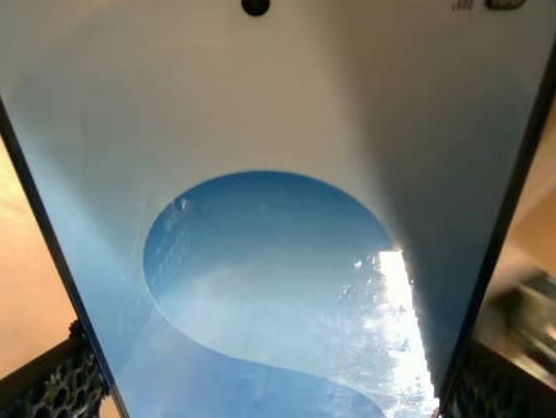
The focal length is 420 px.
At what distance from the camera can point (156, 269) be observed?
7.9cm

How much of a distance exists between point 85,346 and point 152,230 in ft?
0.119

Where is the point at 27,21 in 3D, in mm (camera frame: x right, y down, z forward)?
(-35, -26, 58)

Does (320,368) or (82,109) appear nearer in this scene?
(82,109)

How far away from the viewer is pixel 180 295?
8.2cm

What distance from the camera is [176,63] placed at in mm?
60

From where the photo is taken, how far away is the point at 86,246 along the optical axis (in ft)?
0.250

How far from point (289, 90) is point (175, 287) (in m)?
0.044

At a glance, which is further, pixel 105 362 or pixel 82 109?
pixel 105 362

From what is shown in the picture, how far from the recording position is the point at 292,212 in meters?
0.072

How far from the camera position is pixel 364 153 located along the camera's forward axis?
0.212 ft

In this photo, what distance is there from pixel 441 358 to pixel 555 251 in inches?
32.96

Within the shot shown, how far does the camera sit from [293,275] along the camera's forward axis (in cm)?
7.9

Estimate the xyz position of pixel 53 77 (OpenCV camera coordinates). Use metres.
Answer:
(-0.034, -0.020, 0.062)

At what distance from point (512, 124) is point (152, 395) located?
0.091 metres

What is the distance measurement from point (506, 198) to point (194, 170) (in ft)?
0.162

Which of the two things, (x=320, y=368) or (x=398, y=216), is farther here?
(x=320, y=368)

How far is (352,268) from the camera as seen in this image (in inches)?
2.99

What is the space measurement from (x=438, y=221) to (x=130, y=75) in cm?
5.3

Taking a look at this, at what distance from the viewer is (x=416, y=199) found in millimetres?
67

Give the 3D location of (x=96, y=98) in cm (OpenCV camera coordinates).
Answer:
(-2.8, -1.7, 6.3)
